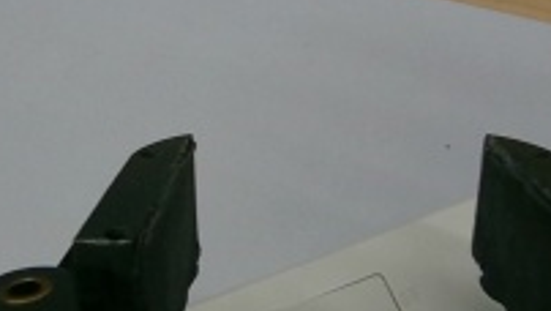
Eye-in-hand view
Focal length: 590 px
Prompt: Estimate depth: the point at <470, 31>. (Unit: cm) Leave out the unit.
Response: 19.3

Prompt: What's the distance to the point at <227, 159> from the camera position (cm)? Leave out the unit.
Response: 17.4

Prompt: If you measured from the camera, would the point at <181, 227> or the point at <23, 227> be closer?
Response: point at <181, 227>

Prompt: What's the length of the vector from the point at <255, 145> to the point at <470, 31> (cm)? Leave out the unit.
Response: 8.2

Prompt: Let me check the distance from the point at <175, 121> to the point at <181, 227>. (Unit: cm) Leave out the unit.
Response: 10.0

